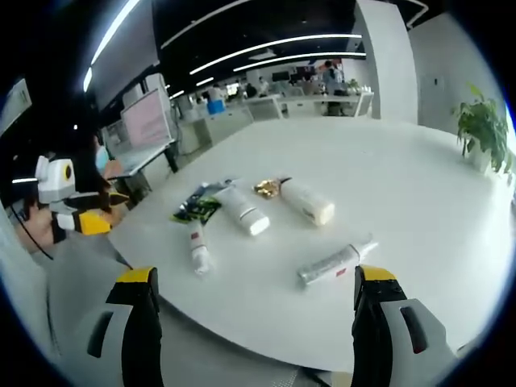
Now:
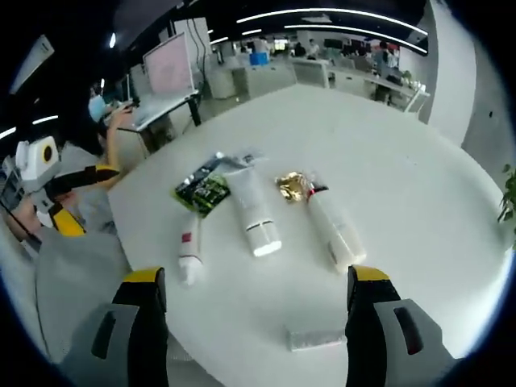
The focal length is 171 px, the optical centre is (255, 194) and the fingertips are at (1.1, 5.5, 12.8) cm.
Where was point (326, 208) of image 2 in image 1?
[294, 189]
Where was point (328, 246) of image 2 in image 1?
[304, 211]
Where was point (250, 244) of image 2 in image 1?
[245, 228]
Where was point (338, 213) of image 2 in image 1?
[303, 188]
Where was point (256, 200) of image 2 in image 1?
[242, 200]
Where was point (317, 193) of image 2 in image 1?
[284, 183]
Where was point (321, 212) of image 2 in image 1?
[291, 193]
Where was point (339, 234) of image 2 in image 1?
[308, 199]
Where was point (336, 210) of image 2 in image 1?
[302, 187]
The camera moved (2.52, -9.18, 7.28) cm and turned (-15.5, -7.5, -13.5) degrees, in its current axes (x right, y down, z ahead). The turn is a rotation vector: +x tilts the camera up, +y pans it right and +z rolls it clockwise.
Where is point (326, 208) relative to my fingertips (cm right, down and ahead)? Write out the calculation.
Same point in image 1: (294, 189)
Lens distortion: small
Without the rotation = (294, 189) rotated by (15.5, 7.5, 13.5) degrees = (326, 153)
Shift in y = 153 − 208 = -55 px
Pixels from centre = 153 − 194 = -41 px
Depth = (focal length × move down − pixels from centre × move ahead) / shift = (171 × (-9.18) − (-41) × 7.28) / (-55) = (-1569.78 − (-298.48)) / (-55) = -1271.3 / (-55) = 23.1 cm
Right of the camera ≈ 10.3 cm
Down from the camera ≈ 2.0 cm
From the fingertips = (right, down, depth) − fingertips = (10.3, 2.0, 23.1) − (1.1, 5.5, 12.8) = (9.2, -3.5, 10.3) cm
Between the fingers? no
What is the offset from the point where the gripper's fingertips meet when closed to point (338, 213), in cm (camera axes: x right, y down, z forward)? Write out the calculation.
Same point in image 1: (303, 188)
Lens distortion: small
Without the rotation = (303, 188) rotated by (15.5, 7.5, 13.5) degrees = (336, 155)
Shift in y = 155 − 213 = -58 px
Pixels from centre = 155 − 194 = -39 px
Depth = (focal length × move down − pixels from centre × move ahead) / shift = (171 × (-9.18) − (-39) × 7.28) / (-58) = (-1569.78 − (-283.92)) / (-58) = -1285.86 / (-58) = 22.2 cm
Right of the camera ≈ 11.8 cm
Down from the camera ≈ 2.7 cm
From the fingertips = (right, down, depth) − fingertips = (11.8, 2.7, 22.2) − (1.1, 5.5, 12.8) = (10.7, -2.8, 9.4) cm
Between the fingers? no
